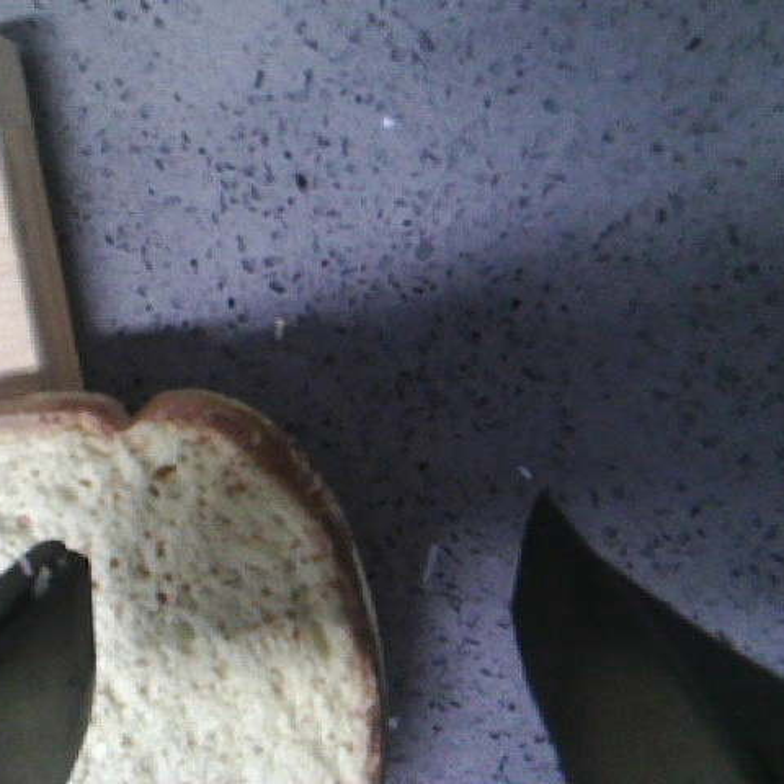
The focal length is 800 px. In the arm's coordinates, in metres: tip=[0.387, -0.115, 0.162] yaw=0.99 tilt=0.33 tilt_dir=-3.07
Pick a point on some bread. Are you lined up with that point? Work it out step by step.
Bread: pixel (242, 670)
Where the gripper would land: (326, 548)
Error right in the image ≈ -0.015 m
Error up in the image ≈ -0.022 m
Image right, in the arm's axes = (cos(yaw), sin(yaw)) = (cos(0.99), sin(0.99)) = (0.549, 0.836)
Image up, in the arm's axes = (-sin(yaw), cos(yaw)) = (-0.836, 0.549)
Move = error right × image right + error up × image up = -0.015 × (0.549, 0.836) + (-0.022) × (-0.836, 0.549) = (0.010, -0.025) m
New position = tip + move = (0.387, -0.115) + (0.010, -0.025) = (0.397, -0.140) m
Distance to move = √(0.010² + (-0.025)²) = 0.027 m
Lined up (within 0.02 m)? 0.027 ≥ 0.02, so no
